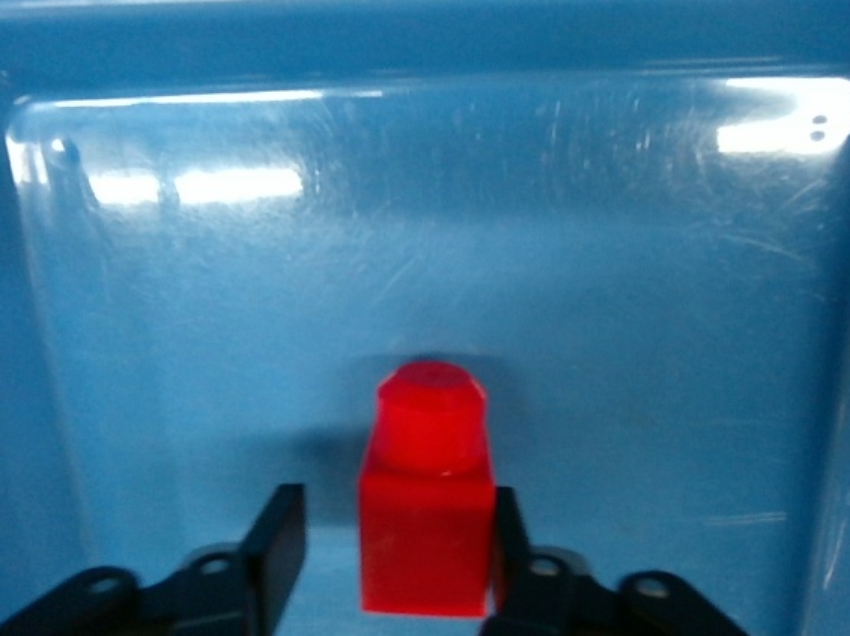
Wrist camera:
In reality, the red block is 0.03 m wide.
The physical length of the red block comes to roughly 0.06 m.
